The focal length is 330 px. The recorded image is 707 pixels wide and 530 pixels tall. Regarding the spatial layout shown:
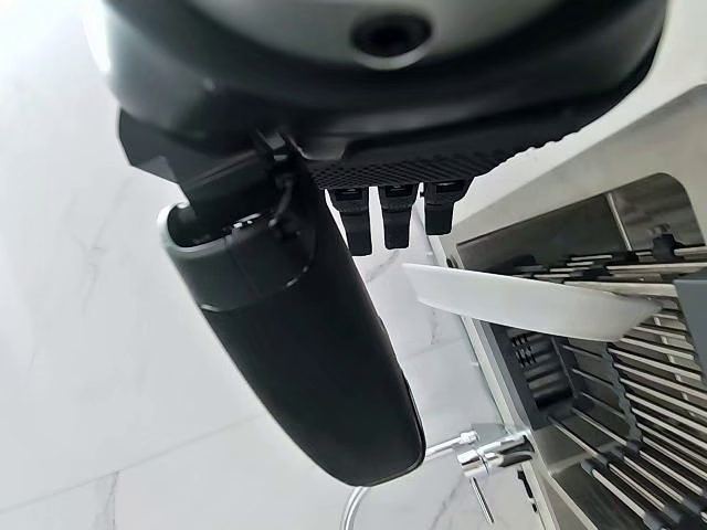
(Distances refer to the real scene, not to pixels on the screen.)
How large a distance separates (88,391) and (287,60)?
701 millimetres

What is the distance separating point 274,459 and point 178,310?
0.302 metres

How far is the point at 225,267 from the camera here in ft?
0.203

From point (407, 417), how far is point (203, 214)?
7.2cm

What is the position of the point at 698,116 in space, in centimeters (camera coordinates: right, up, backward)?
(10.6, 4.9, -10.1)

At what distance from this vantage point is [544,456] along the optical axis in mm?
403

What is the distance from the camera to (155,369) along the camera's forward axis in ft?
1.848

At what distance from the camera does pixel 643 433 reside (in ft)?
0.953

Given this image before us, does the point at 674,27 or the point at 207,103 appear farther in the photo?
the point at 674,27

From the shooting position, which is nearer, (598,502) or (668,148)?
(668,148)

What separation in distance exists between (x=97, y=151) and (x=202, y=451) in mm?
526

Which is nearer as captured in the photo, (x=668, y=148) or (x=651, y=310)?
(x=668, y=148)

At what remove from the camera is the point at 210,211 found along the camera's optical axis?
0.061 meters

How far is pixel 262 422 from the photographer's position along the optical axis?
56.7 cm

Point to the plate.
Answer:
(519,310)

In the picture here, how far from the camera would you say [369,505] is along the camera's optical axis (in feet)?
1.855

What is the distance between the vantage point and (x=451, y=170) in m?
0.081

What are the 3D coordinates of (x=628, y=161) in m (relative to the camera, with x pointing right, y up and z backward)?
(0.108, 0.045, -0.132)
